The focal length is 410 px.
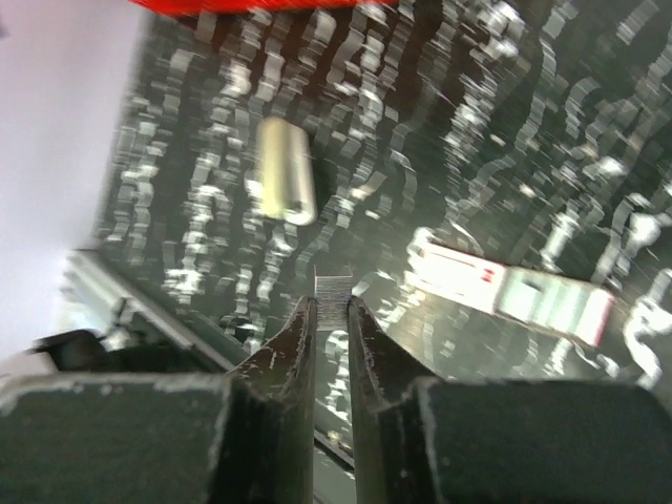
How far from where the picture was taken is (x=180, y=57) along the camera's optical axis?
55.8 cm

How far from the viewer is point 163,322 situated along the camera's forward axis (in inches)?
21.74

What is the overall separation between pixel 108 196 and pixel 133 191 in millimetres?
71

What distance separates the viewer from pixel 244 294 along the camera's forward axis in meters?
0.480

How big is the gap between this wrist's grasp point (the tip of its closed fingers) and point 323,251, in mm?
272

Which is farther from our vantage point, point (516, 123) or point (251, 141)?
point (251, 141)

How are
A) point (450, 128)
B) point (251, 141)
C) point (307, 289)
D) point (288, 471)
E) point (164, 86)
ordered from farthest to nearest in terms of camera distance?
point (164, 86), point (251, 141), point (307, 289), point (450, 128), point (288, 471)

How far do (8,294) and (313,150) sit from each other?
1.883 feet

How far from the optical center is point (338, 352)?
0.407m

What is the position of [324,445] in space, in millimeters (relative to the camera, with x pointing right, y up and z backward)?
(-15, -192, -415)

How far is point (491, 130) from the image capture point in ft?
1.093

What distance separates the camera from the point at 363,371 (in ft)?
0.277

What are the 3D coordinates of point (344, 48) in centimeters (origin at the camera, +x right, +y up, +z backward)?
(0.5, 21.0, -41.3)

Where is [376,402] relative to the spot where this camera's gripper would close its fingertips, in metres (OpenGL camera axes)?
(0.007, -0.002, 0.089)

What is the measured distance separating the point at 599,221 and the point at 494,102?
124 millimetres

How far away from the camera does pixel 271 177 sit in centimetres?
39.3

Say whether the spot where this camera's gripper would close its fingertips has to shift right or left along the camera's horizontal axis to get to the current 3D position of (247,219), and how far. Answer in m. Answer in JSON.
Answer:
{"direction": "left", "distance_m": 0.106}

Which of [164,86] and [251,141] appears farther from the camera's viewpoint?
[164,86]

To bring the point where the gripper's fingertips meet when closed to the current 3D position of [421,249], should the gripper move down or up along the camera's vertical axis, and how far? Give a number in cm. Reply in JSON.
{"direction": "up", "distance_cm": 2.6}

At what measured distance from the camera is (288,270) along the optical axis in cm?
44.5

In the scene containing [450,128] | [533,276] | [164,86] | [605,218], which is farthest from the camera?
[164,86]

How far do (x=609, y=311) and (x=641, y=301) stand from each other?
0.020m

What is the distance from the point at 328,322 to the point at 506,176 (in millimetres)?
249

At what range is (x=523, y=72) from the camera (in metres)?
0.321

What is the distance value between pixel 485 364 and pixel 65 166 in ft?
2.183

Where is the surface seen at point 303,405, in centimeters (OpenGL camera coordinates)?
(-0.7, -3.1, -8.5)
